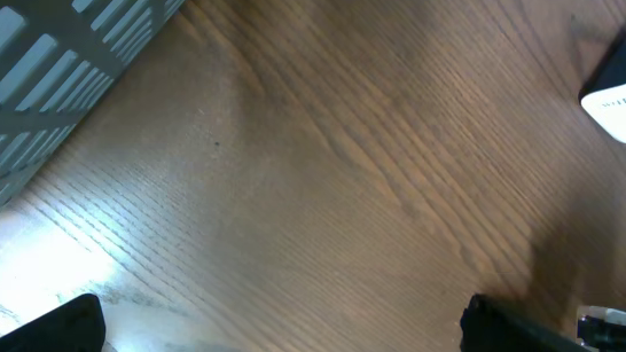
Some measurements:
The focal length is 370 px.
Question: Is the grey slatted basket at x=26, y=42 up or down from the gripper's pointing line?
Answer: up

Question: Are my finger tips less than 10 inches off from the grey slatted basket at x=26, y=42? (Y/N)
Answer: Y

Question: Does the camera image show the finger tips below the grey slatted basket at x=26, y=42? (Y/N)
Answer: Y

